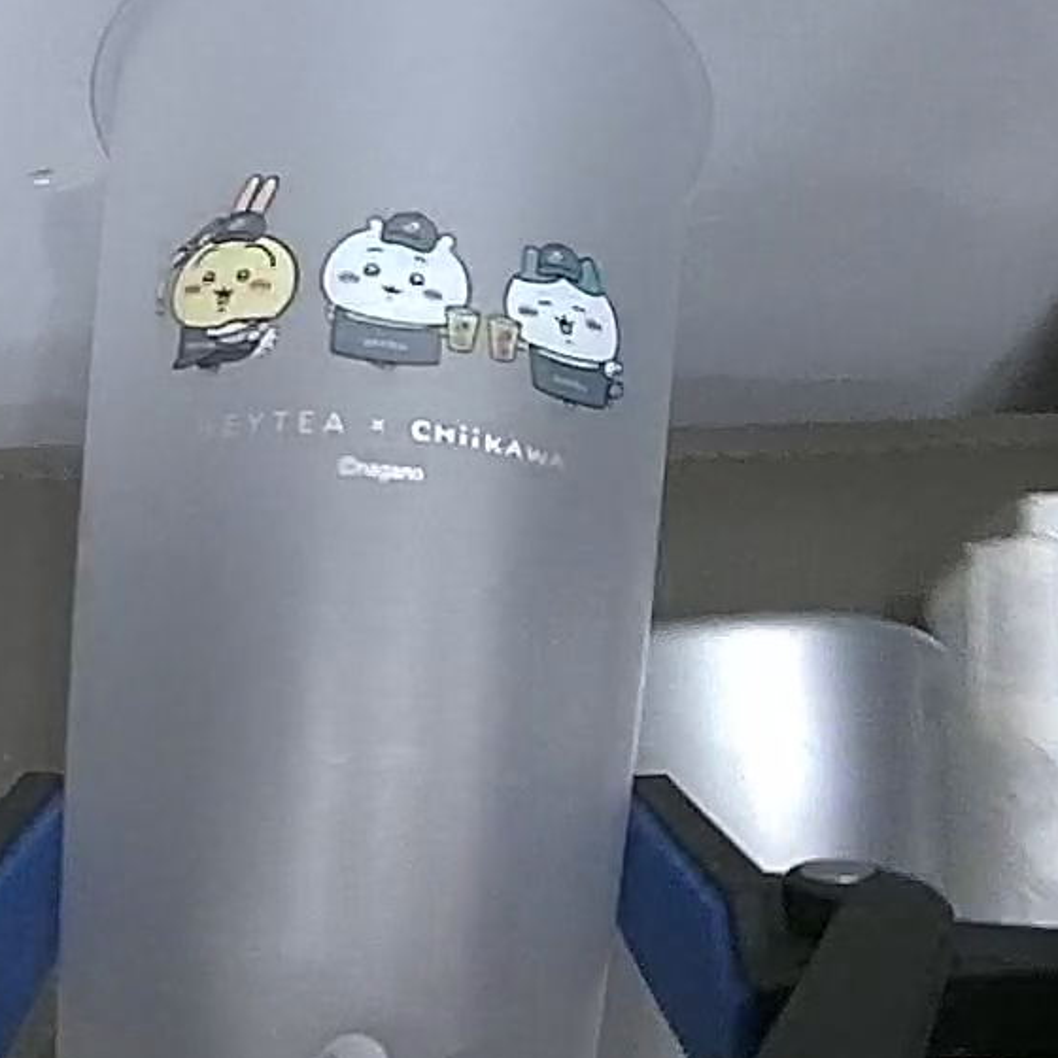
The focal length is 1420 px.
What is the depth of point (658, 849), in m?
0.12
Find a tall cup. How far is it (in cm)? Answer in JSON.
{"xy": [361, 596], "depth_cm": 11.9}
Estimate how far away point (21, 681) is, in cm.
27.4
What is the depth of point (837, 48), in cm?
26.6
